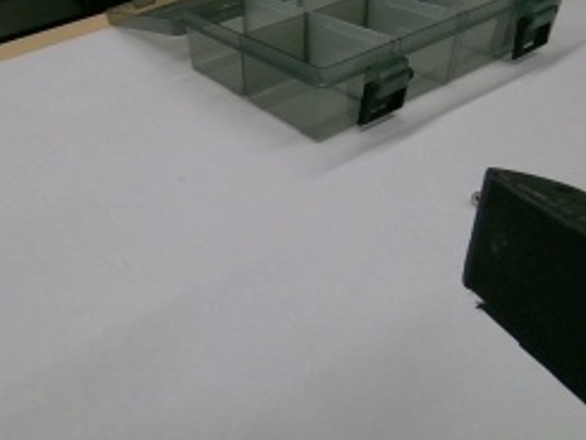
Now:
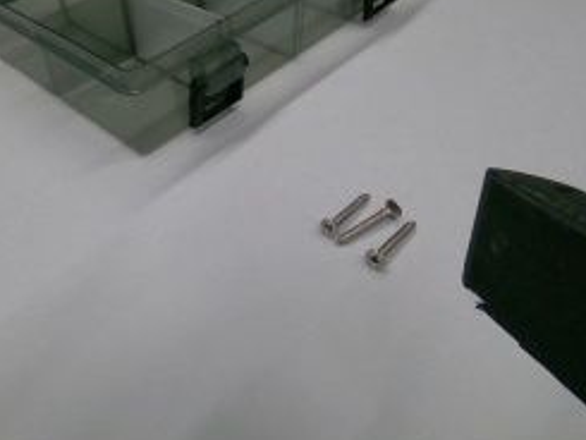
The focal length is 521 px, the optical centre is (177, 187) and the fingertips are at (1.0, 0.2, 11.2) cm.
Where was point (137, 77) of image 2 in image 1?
[328, 74]
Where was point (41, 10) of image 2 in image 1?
[239, 30]
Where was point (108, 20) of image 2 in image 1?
[291, 41]
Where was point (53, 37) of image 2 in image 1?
[257, 45]
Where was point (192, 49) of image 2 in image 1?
[368, 59]
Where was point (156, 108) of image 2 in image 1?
[332, 107]
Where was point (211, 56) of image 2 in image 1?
[384, 66]
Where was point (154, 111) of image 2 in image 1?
[330, 109]
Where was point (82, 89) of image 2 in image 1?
[269, 91]
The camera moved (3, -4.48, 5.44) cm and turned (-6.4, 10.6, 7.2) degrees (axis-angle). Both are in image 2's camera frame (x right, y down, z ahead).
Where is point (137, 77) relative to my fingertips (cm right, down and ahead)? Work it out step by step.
Match in image 1: (328, 74)
Lens distortion: small
Corrected for the turn = (328, 74) rotated by (6.4, -10.6, -7.2) degrees = (212, 4)
Shift in x = 212 - 137 = 75 px
Pixels from centre = 212 - 177 = 35 px
Depth = (focal length * move right - pixels from centre * move ahead) / shift = (521 * 3 - 35 * 5.44) / 75 = (1563 - 190.4) / 75 = 1372.6 / 75 = 18.3 cm
Right of the camera = (x - centre x) * depth / focal length = (137 - 177) * 18.3 / 521 = -1.4 cm
Down from the camera = (y - centre y) * depth / focal length = (77 - 187) * 18.3 / 521 = -3.9 cm
Offset = (right, down, depth) - fingertips = (-1.4, -3.9, 18.3) - (1.0, 0.2, 11.2) = (-2.4, -4.1, 7.1) cm
Would closing now pinch that exact spot? no
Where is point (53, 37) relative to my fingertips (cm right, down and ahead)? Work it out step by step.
Match in image 1: (257, 45)
Lens distortion: small
Corrected for the turn = (257, 45) rotated by (6.4, -10.6, -7.2) degrees = (139, -21)
Shift in x = 139 - 53 = 86 px
Pixels from centre = 139 - 177 = -38 px
Depth = (focal length * move right - pixels from centre * move ahead) / shift = (521 * 3 - (-38) * 5.44) / 86 = (1563 - (-206.72)) / 86 = 1769.72 / 86 = 20.6 cm
Right of the camera = (x - centre x) * depth / focal length = (53 - 177) * 20.6 / 521 = -4.9 cm
Down from the camera = (y - centre y) * depth / focal length = (37 - 187) * 20.6 / 521 = -5.9 cm
Offset = (right, down, depth) - fingertips = (-4.9, -5.9, 20.6) - (1.0, 0.2, 11.2) = (-5.9, -6.1, 9.4) cm
Would closing now pinch that exact spot? no
